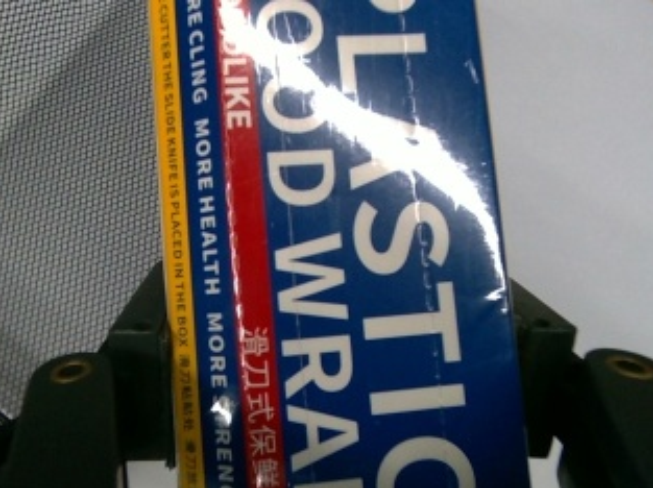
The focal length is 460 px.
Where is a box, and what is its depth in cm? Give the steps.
Position in the image: (345, 347)
Endpoints: (165, 260), (500, 239)
Size in pixels = √((500 − 165)² + (260 − 239)²) = 336 px
Physical size ≈ 5.5 cm
Distance from the camera = focal length × physical size ÷ size in pixels = 460 × 5.5 ÷ 336 = 7.5 cm
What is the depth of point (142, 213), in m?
0.25
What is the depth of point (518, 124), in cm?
25.2
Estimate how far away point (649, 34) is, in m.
0.26
